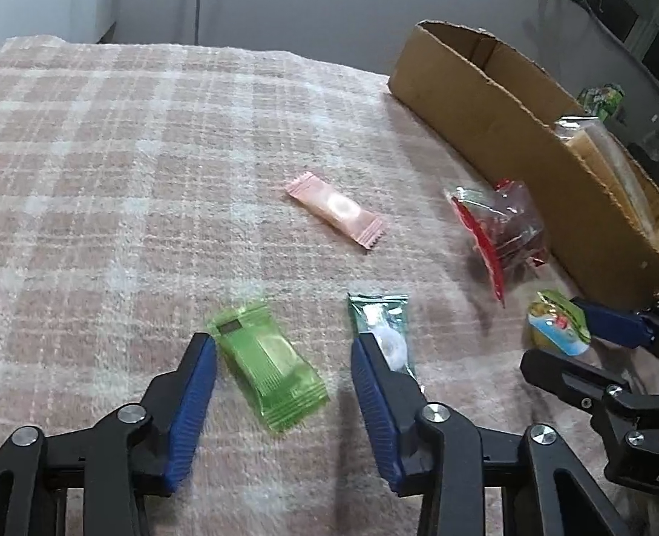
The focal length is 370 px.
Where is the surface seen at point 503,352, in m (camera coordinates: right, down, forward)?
(0.082, 0.040, 0.159)

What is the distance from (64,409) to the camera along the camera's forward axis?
0.287ft

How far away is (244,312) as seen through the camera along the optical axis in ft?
0.420

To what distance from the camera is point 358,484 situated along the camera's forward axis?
107 millimetres

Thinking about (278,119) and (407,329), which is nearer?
(407,329)

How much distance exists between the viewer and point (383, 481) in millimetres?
110

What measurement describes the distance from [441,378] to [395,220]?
0.080 m

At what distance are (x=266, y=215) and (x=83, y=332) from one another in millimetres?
89

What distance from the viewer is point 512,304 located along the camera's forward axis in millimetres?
178

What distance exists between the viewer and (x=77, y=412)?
0.292 feet

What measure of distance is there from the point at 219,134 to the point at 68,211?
0.287ft

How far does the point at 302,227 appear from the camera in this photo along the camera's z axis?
0.161m

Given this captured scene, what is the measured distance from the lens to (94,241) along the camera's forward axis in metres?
0.122

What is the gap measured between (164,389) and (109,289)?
5.4 cm

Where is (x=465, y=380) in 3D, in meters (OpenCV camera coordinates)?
(0.057, 0.047, 0.143)

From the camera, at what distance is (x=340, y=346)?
0.135 m

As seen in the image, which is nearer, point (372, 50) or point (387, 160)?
point (387, 160)

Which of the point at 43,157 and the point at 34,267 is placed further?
the point at 43,157

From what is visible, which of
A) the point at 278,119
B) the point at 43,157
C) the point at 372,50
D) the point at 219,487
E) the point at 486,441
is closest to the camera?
the point at 486,441

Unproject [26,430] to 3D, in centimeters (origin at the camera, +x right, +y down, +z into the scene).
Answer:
(-6.5, 3.8, 5.6)

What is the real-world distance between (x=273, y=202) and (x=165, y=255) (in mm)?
55

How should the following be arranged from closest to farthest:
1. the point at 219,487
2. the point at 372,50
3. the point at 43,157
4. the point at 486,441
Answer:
the point at 486,441 → the point at 219,487 → the point at 43,157 → the point at 372,50

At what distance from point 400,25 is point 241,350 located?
2.271ft
